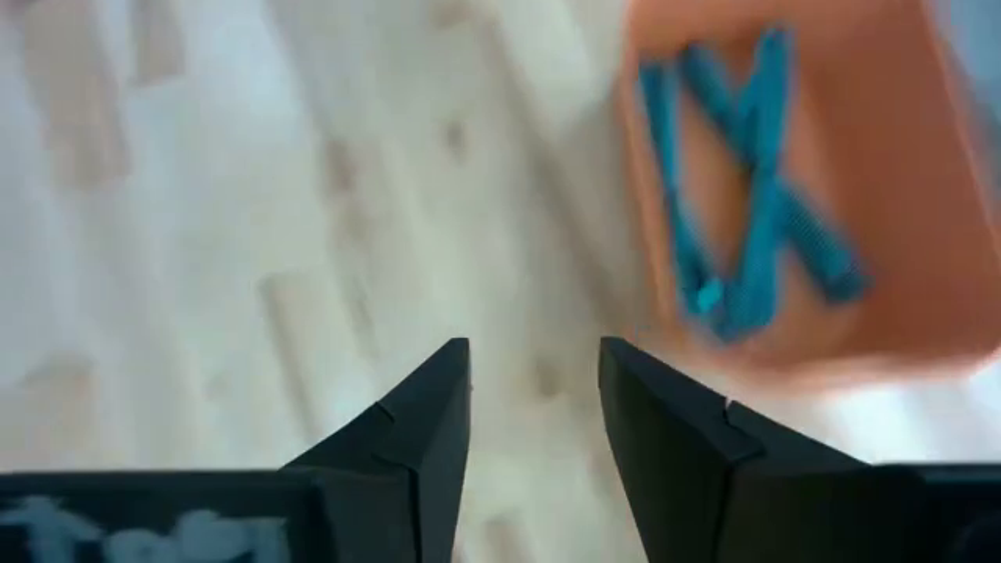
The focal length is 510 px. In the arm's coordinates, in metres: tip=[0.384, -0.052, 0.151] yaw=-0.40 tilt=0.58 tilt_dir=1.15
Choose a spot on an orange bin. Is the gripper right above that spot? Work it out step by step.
Orange bin: at (887, 172)
Spot straight below the gripper: (515, 382)
Offset right in the picture ~ 0.192 m
Offset up in the picture ~ 0.105 m
Picture right, in the arm's axes = (cos(yaw), sin(yaw)) = (cos(-0.40), sin(-0.40)) = (0.921, -0.389)
Picture up, in the arm's axes = (-sin(yaw), cos(yaw)) = (0.389, 0.921)
Move = offset right * picture right + offset up * picture up = 0.192 * (0.921, -0.389) + 0.105 * (0.389, 0.921) = (0.218, 0.022) m
New position = tip + move = (0.384, -0.052) + (0.218, 0.022) = (0.602, -0.030) m
Length of the move = sqrt(0.218**2 + 0.022**2) = 0.219 m
Lined up (within 0.02 m)? 0.219 >= 0.02, so no
